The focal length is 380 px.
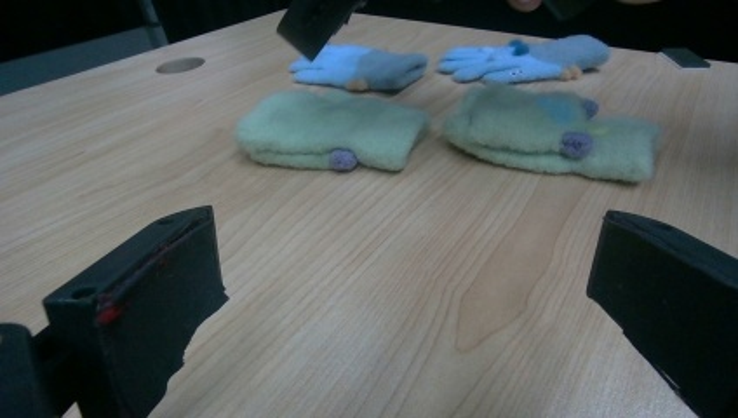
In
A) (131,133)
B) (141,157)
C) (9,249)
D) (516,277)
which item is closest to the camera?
(516,277)

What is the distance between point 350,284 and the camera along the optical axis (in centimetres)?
16.3

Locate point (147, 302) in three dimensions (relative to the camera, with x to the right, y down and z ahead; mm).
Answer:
(-38, 16, 64)

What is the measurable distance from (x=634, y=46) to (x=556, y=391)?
0.424 metres

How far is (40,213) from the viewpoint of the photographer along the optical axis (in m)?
0.213

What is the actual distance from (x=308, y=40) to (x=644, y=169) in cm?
18.7

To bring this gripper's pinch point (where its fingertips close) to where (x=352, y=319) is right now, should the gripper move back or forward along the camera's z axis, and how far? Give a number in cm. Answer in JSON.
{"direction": "forward", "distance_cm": 3.5}

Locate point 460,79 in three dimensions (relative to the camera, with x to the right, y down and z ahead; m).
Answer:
(0.076, -0.109, 0.316)

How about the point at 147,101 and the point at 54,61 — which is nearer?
the point at 147,101

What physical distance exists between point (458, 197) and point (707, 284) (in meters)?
0.144

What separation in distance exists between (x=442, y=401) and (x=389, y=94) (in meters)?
0.242

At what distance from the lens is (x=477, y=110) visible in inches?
8.88

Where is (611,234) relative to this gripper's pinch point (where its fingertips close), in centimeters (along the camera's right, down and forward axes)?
(4.3, -0.2, -3.2)

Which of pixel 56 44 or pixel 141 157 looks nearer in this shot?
pixel 141 157

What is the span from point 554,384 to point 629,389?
0.077 ft

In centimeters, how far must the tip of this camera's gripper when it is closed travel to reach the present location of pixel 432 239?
7.1

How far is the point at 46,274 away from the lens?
0.176m

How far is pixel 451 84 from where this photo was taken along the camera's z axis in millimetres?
318

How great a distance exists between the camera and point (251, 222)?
0.197 m

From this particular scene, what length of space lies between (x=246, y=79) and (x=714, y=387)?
0.374 meters

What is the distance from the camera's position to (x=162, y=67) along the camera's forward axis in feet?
1.322

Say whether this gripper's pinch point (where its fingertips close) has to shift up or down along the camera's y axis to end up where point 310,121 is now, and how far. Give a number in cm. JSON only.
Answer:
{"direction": "up", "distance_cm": 6.2}

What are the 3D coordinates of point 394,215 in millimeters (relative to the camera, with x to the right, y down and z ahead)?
(13, 3, 196)

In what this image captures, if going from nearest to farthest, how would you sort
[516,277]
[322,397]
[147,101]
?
1. [322,397]
2. [516,277]
3. [147,101]

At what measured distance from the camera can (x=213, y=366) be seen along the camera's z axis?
0.448ft

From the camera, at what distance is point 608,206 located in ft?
0.633

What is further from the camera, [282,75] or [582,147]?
[282,75]
